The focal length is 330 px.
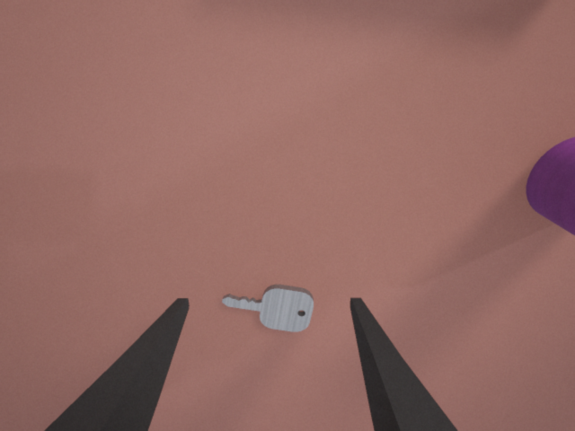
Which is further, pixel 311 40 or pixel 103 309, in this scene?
pixel 103 309

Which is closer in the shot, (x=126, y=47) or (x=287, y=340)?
(x=126, y=47)

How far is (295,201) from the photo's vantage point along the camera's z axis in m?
0.142

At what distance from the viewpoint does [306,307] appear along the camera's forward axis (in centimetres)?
16.1

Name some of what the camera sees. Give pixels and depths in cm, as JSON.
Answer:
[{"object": "key", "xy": [278, 307], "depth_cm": 16.2}]

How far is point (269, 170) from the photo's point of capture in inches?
5.39

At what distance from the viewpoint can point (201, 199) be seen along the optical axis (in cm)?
14.4

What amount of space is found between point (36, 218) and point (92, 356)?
8.7cm

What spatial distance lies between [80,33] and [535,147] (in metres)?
0.177

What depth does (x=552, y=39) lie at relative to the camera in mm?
114

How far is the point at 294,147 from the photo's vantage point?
0.133m

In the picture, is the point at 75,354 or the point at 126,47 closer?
the point at 126,47

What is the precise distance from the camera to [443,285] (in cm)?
15.7

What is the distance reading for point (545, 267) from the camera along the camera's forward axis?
0.151 m

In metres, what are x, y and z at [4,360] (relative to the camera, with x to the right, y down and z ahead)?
(-0.164, 0.084, 0.190)

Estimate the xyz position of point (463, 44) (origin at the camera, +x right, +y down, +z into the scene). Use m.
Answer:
(0.062, -0.060, 0.116)

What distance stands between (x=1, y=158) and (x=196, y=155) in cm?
8.4

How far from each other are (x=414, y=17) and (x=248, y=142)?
74 millimetres
